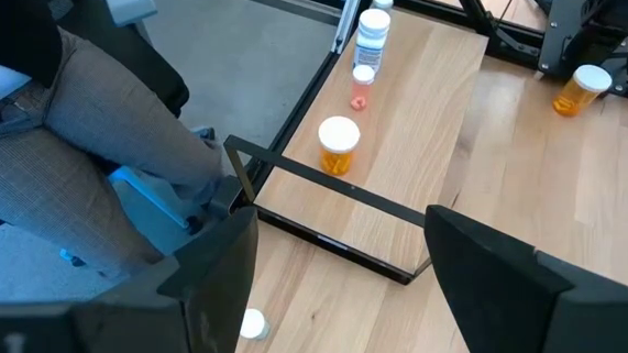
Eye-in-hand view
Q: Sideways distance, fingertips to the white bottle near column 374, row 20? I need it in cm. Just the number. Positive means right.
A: 6.4
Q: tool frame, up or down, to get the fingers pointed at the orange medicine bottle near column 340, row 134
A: down
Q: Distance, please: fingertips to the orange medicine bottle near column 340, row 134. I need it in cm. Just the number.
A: 28.4
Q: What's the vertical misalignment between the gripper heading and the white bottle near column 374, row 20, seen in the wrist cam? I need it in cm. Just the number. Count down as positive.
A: -6.2
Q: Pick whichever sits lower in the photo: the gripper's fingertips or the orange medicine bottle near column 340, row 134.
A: the gripper's fingertips
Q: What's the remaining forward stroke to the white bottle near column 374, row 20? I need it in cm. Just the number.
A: 38.9
